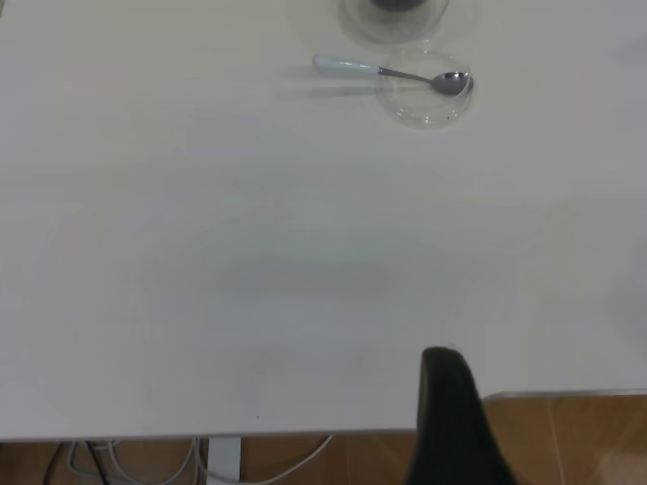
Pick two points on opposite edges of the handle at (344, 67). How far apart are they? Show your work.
True span ≈ 6.1 cm
Endpoints: (314, 64), (378, 72)
Apparent span = √((378 − 314)² + (72 − 64)²) = 64 px
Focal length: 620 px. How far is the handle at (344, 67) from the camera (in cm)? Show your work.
Depth = focal length × true span / apparent span = 620 × 6.1 / 64 = 59.1 cm
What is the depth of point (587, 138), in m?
0.558
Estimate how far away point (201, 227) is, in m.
0.525
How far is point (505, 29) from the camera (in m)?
0.610
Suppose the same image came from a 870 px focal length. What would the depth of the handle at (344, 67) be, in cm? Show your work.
Depth = focal length × true span / apparent span = 870 × 6.1 / 64 = 82.9 cm
